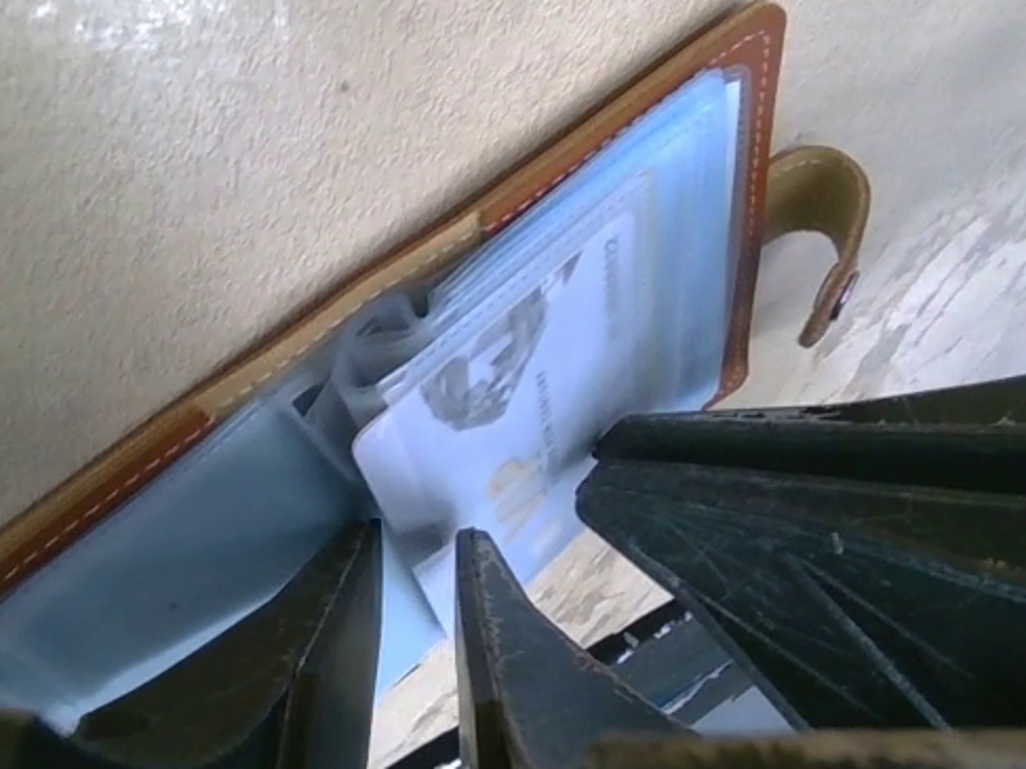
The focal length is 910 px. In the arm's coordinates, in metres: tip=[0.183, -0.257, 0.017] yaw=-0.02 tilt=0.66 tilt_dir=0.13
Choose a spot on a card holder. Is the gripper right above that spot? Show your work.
Card holder: at (180, 525)
Where the gripper would land: (415, 543)
Offset right in the image ≈ -0.032 m
Offset up in the image ≈ 0.021 m
Image right, in the arm's axes = (cos(yaw), sin(yaw)) = (cos(-0.02), sin(-0.02)) = (1.000, -0.020)
Image up, in the arm's axes = (-sin(yaw), cos(yaw)) = (0.020, 1.000)
Move = offset right × image right + offset up × image up = -0.032 × (1.000, -0.020) + 0.021 × (0.020, 1.000) = (-0.032, 0.022) m
Target = tip + move = (0.183, -0.257) + (-0.032, 0.022) = (0.151, -0.235) m
Length of the move = √((-0.032)² + 0.022²) = 0.039 m
Lined up (within 0.02 m)? 0.039 ≥ 0.02, so no
